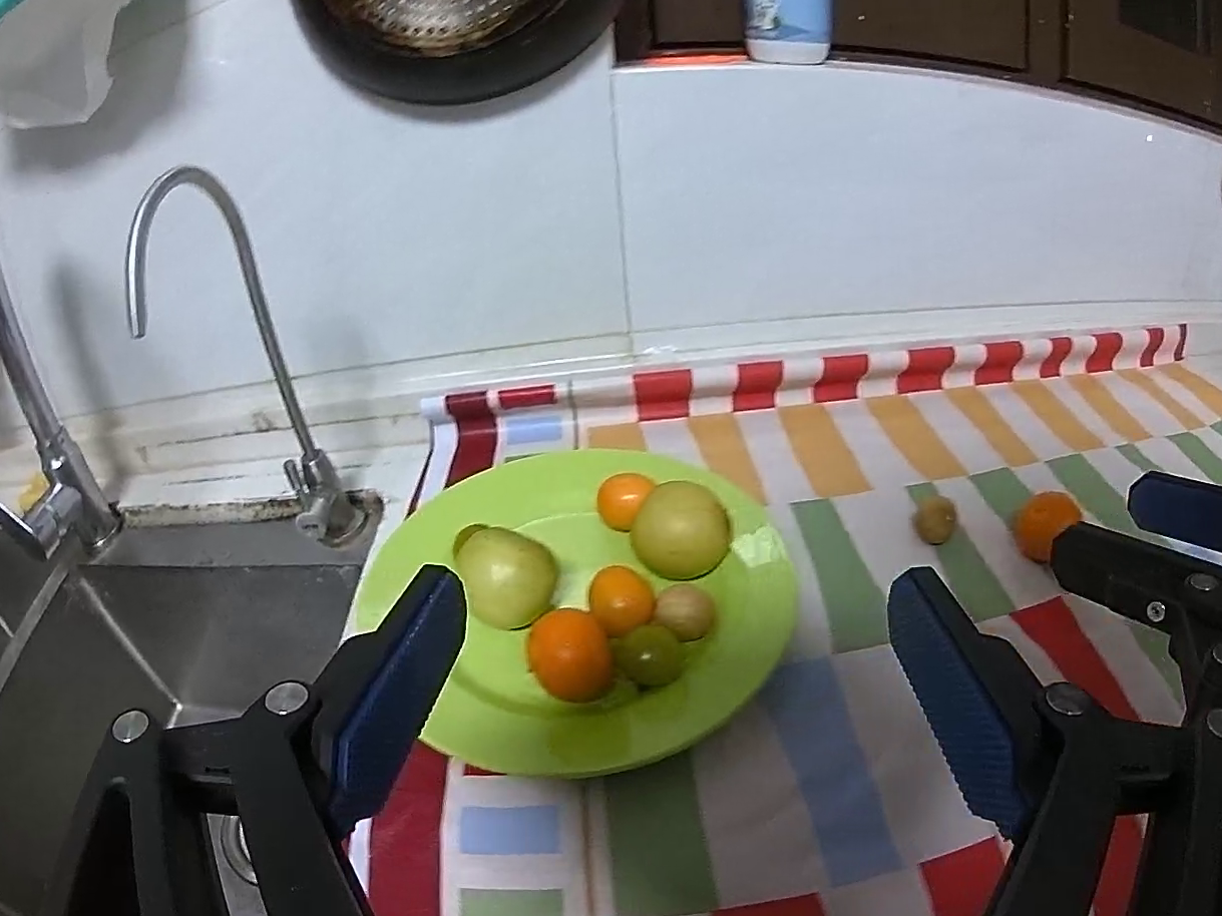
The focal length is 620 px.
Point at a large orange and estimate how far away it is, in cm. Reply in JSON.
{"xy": [569, 652], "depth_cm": 22.9}
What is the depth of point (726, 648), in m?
0.260
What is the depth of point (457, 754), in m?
0.203
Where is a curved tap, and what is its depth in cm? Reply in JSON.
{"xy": [263, 316], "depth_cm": 29.4}
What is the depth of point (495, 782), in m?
0.211
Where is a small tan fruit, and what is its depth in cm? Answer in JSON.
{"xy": [685, 612], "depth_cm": 26.4}
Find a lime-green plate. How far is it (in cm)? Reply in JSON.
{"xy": [524, 741], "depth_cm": 21.5}
